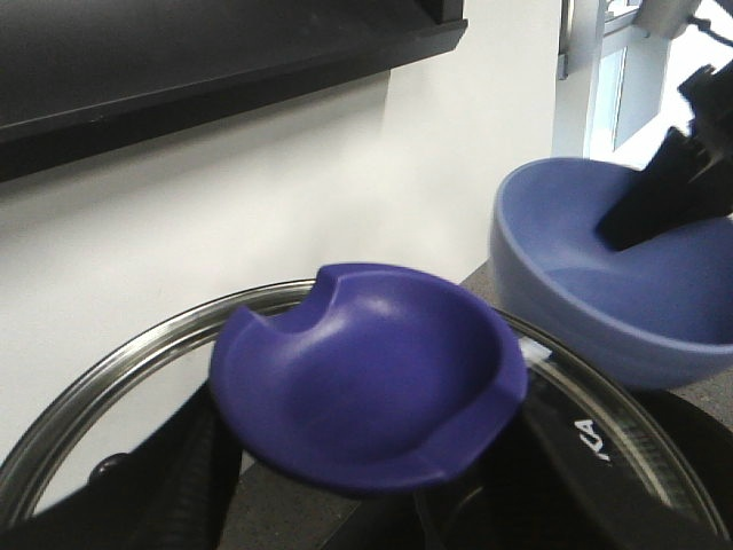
Can you tell how far the surface at (613, 462) is from the camera? In centimeters, please. Number only.
Answer: 8.2
Compared with the surface at (131, 387), is the surface at (631, 508) closer to the camera?
Answer: yes
Which is further into the scene, the surface at (127, 379) or the surface at (710, 465)?
Answer: surface at (710, 465)
how far apart the surface at (631, 508) and the surface at (613, 462)
In centimeters, please. Number only.
Answer: 0.8
Taking depth into account, what's the distance between the surface at (71, 152) and the surface at (395, 260)? In centimeters, please. Number only.
Answer: 37.9
How far is the surface at (71, 152) from me, looking through this camera? In centimeters, please. Number only.
Answer: 24.7
Range to the surface at (395, 260)? In centimeters, please. Number only.
Answer: 58.7
Next, the distance between the surface at (131, 387) and the surface at (127, 379). In centimeters, please. Number only.
Answer: 0.3
